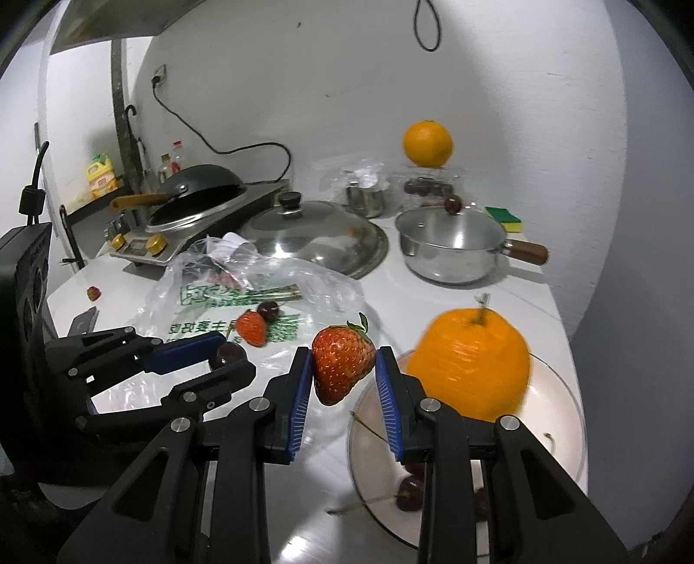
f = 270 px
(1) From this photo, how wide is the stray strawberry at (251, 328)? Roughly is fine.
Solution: 4 cm.
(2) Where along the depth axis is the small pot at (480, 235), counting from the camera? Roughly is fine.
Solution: 35 cm.
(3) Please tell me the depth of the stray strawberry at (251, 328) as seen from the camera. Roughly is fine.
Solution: 28 cm.
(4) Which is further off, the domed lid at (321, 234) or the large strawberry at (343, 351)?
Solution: The domed lid.
